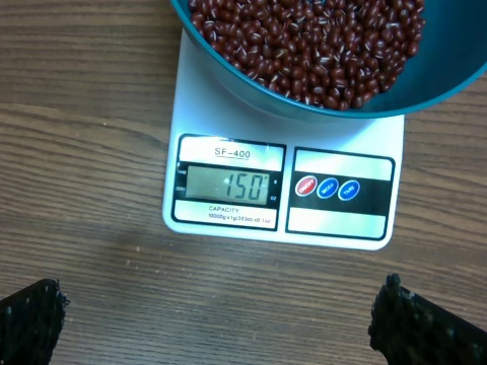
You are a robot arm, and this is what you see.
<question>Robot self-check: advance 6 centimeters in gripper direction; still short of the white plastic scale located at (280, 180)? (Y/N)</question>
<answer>Y</answer>
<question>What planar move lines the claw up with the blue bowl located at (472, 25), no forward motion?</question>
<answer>12.1 centimeters to the right, 7.1 centimeters up</answer>
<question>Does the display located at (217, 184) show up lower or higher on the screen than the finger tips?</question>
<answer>higher</answer>
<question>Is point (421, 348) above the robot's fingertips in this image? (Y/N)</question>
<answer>N</answer>
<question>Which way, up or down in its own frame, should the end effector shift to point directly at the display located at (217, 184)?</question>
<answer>down</answer>
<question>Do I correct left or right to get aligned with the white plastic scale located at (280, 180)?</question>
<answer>right</answer>
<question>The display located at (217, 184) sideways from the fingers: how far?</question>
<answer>0.4 centimeters to the left</answer>
